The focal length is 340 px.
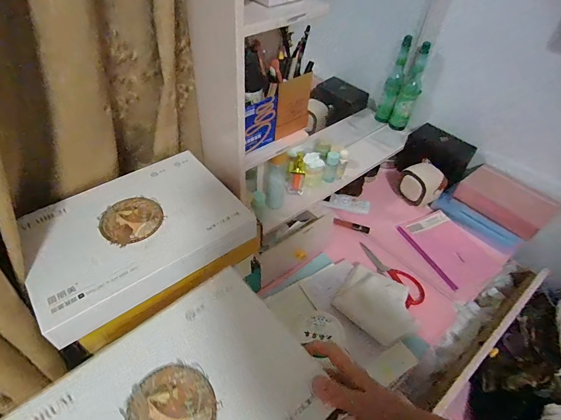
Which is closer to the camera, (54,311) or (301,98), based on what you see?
(54,311)

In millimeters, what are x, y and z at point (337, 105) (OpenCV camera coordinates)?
(179, -335, 1107)

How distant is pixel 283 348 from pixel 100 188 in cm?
37.3

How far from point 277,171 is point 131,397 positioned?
536 mm

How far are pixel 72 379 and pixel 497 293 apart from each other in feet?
2.984

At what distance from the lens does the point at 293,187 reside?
2.646 ft

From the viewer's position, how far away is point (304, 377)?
368 millimetres

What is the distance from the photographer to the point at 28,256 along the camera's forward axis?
1.347ft

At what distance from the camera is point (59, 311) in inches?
14.56

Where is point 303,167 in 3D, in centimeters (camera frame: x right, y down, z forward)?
(5.2, -9.8, 78.8)

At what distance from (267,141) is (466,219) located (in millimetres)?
586

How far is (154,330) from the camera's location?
37.5 cm

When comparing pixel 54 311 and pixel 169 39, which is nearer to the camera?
pixel 54 311

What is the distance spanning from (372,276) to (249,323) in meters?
0.424

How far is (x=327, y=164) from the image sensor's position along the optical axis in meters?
0.825

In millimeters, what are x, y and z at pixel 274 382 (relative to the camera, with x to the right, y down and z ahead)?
(-7, 187, 366)

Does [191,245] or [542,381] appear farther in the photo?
[542,381]

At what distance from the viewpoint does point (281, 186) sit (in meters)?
0.792

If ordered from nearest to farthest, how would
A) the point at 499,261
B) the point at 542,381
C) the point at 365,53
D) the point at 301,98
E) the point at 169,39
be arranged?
the point at 169,39, the point at 301,98, the point at 542,381, the point at 499,261, the point at 365,53

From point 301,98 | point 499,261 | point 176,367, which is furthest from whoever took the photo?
point 499,261

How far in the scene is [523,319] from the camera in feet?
2.828

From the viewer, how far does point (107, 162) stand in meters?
0.527

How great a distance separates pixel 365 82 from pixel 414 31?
248 mm
